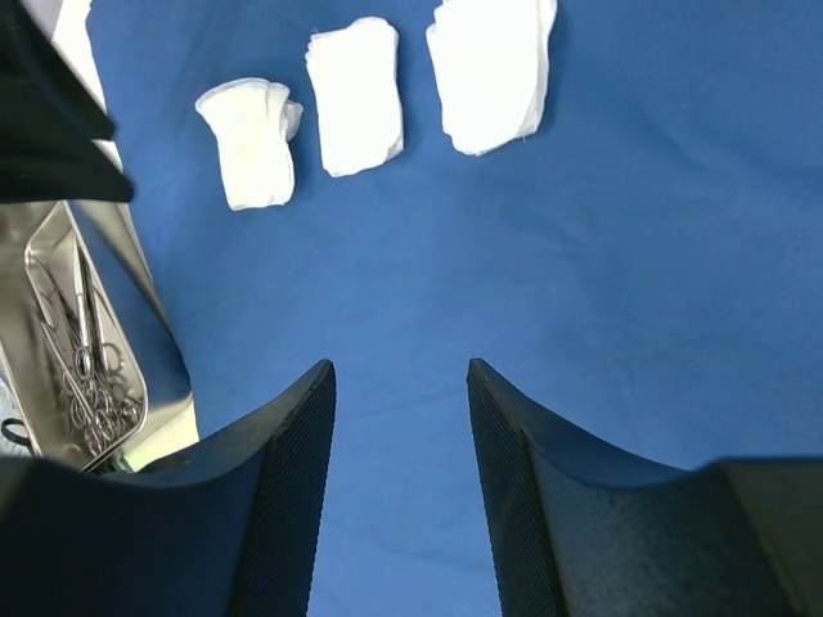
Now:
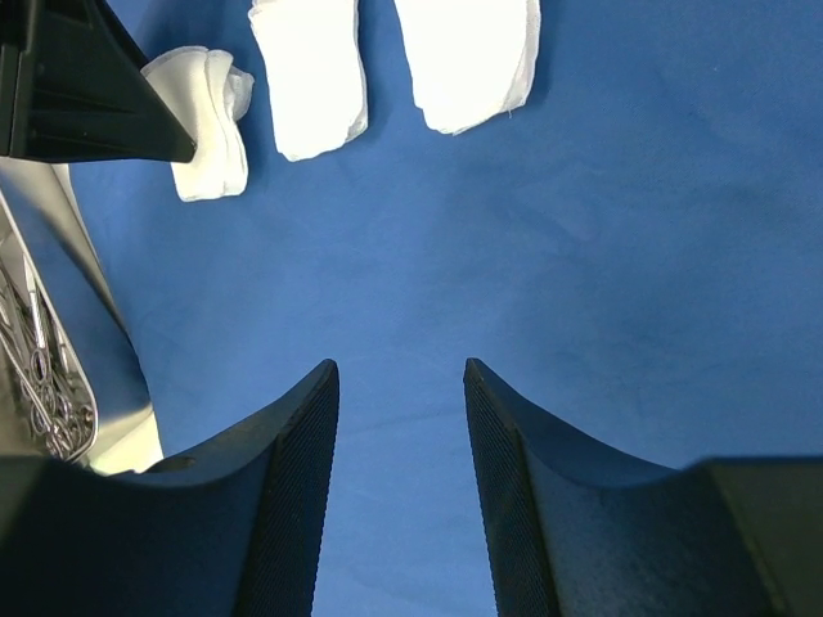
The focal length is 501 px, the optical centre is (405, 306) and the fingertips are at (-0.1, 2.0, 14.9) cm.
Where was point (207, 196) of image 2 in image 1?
[255, 205]
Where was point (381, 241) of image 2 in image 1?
[410, 244]
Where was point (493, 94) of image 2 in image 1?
[509, 122]
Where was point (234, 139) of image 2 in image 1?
[285, 156]
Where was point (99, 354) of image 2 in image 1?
[146, 348]
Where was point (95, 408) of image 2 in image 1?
[145, 396]
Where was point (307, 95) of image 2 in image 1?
[352, 122]
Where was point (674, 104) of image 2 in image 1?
[654, 133]
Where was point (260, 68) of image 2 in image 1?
[310, 100]
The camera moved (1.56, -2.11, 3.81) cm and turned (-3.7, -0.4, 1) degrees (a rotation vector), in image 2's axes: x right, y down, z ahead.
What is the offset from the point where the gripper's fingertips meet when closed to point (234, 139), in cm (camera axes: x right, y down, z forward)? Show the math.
Same point in image 1: (285, 156)
Lens distortion: small
With the camera's turn undone = (285, 156) rotated by (3.7, 0.4, -1) degrees = (283, 122)
Shift in x = 283 - 234 = 49 px
Pixels from centre = 283 - 405 = -122 px
Depth = (focal length * move right - pixels from centre * move ahead) / shift = (501 * 1.56 - (-122) * 3.81) / 49 = (781.56 - (-464.82)) / 49 = 1246.38 / 49 = 25.4 cm
Right of the camera = (x - centre x) * depth / focal length = (234 - 405) * 25.4 / 501 = -8.7 cm
Down from the camera = (y - centre y) * depth / focal length = (139 - 306) * 25.4 / 501 = -8.5 cm
From the fingertips = (right, down, depth) - fingertips = (-8.7, -8.5, 25.4) - (-0.1, 2.0, 14.9) = (-8.6, -10.5, 10.5) cm
Would closing now pinch that exact spot? no
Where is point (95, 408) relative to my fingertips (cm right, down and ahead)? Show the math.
Same point in image 1: (145, 396)
Lens distortion: small
With the camera's turn undone = (145, 396) rotated by (3.7, 0.4, -1) degrees = (153, 367)
Shift in x = 153 - 95 = 58 px
Pixels from centre = 153 - 405 = -252 px
Depth = (focal length * move right - pixels from centre * move ahead) / shift = (501 * 1.56 - (-252) * 3.81) / 58 = (781.56 - (-960.12)) / 58 = 1741.68 / 58 = 30.0 cm
Right of the camera ~ -18.9 cm
Down from the camera ~ 6.2 cm
From the fingertips = (right, down, depth) - fingertips = (-18.9, 6.2, 30.0) - (-0.1, 2.0, 14.9) = (-18.8, 4.2, 15.1) cm
Would closing now pinch that exact spot? no
